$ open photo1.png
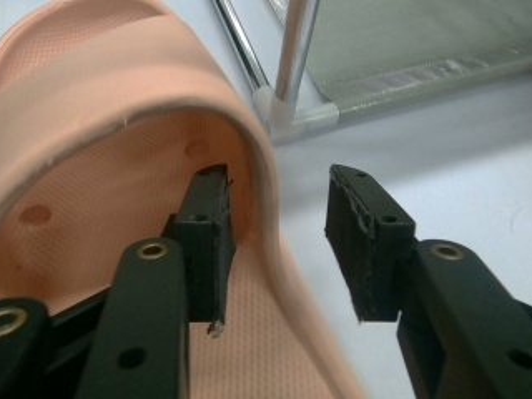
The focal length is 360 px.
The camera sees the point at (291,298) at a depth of 13.6 centimeters.
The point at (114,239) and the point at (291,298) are 7.0 centimeters apart.
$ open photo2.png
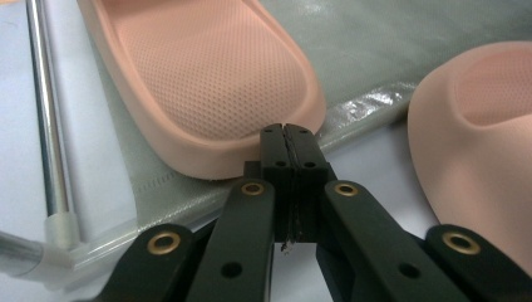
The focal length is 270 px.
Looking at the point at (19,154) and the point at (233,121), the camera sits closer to the point at (233,121).
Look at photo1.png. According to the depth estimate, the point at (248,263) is 13.3 centimeters from the camera.
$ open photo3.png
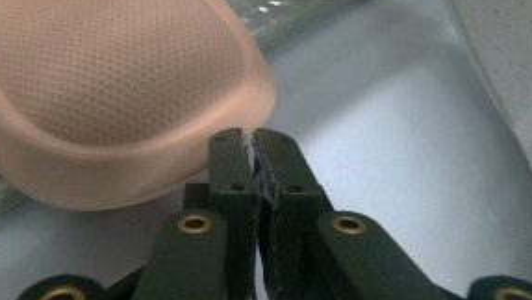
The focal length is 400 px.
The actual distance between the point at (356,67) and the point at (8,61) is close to 13.3 centimeters.
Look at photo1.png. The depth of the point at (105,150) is 14.0 centimeters.
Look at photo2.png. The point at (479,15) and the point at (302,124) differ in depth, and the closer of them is the point at (302,124).
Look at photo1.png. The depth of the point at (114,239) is 13.2 centimeters.
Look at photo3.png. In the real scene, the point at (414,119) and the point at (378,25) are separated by 5.5 centimeters, point to point.
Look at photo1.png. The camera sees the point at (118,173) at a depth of 14.3 centimeters.
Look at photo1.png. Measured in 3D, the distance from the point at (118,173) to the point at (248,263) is 6.3 centimeters.
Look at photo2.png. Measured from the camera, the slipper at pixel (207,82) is 11.6 centimeters away.
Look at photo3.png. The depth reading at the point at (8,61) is 10.1 centimeters.
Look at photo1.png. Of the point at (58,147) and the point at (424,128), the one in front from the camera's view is the point at (58,147).
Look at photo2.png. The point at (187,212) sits 11.6 centimeters from the camera.
